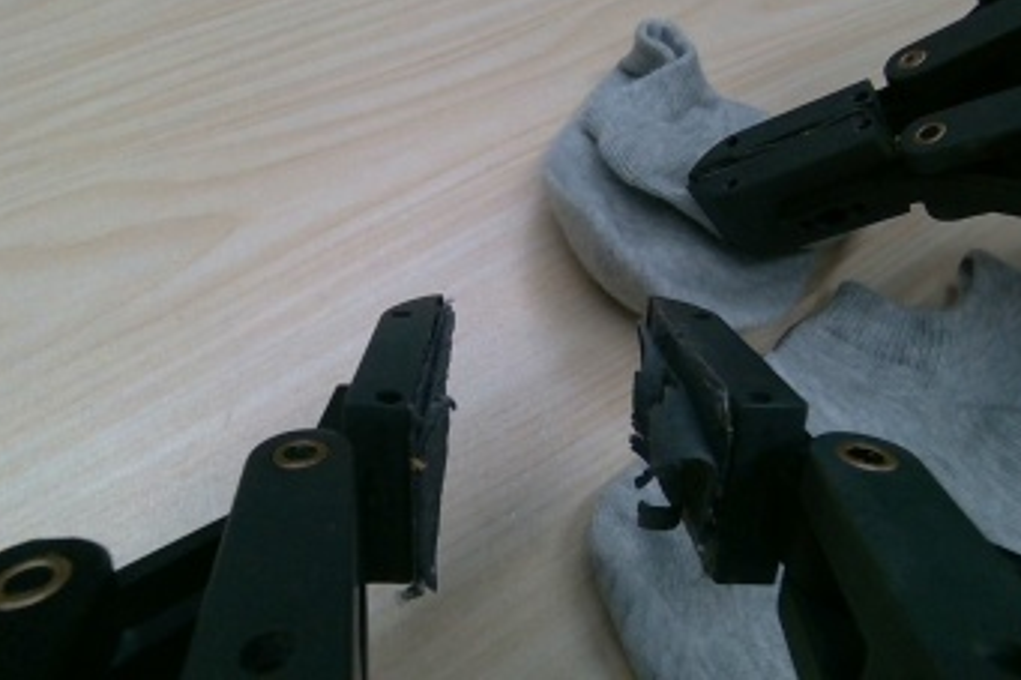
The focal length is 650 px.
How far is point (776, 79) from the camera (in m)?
0.216
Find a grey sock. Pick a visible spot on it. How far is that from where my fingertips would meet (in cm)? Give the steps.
Where the fingertips would meet: pixel (546, 364), depth ≈ 11.4 cm
Grey sock: pixel (657, 118), depth ≈ 17.5 cm
Forward = object depth - fingertip depth = 17.5 - 11.4 = 6.1 cm
Right of the fingertips ≈ 3.5 cm
Down from the fingertips ≈ -6.2 cm
Straight-line distance = √(forward² + right² + down²) = √(6.1² + 3.5² + (-6.2)²) = 9.4 cm
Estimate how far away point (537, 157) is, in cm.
18.6
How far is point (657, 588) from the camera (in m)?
0.119
